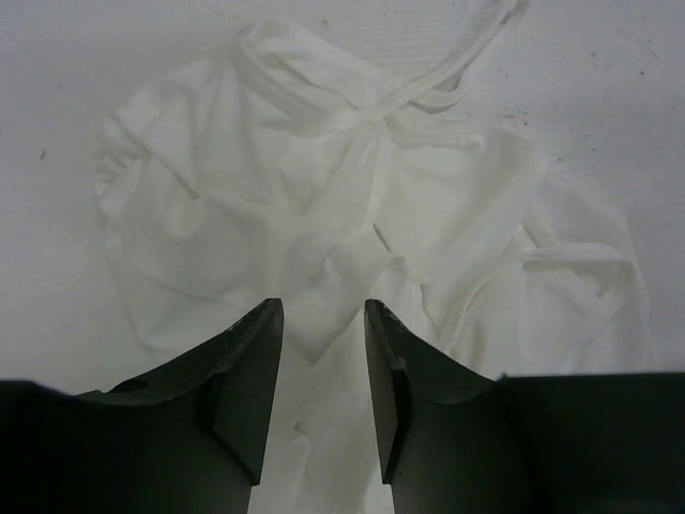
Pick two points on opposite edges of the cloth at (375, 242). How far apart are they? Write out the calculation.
Actual size: about 20.5 cm
Edges: (157, 350), (543, 160)
Apparent size = sqrt((543 - 157)^2 + (350 - 160)^2) = 430 px
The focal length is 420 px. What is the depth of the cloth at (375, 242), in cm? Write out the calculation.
Depth = focal length * actual size / apparent size = 420 * 20.5 / 430 = 20.0 cm
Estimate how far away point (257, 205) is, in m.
0.20
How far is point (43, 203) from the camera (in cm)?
19.0
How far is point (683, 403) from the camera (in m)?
0.03
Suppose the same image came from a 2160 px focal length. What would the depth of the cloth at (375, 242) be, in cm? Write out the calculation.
Depth = focal length * actual size / apparent size = 2160 * 20.5 / 430 = 103.0 cm
